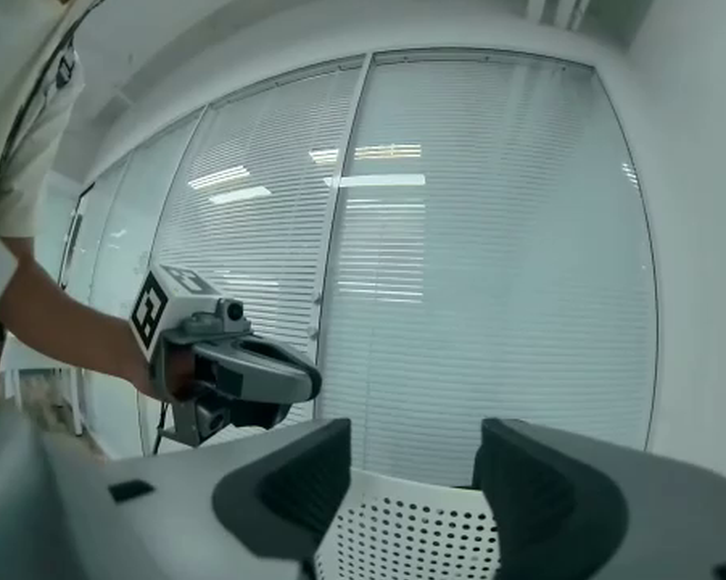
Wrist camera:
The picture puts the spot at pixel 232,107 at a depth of 1.208m.
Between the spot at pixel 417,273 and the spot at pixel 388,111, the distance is 0.675m.
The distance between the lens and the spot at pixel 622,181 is 0.522m.
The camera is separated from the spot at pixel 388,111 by 0.843m.
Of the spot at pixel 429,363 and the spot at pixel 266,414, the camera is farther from the spot at pixel 429,363.
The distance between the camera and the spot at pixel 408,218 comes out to 0.735m.
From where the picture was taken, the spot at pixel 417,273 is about 0.697m away.
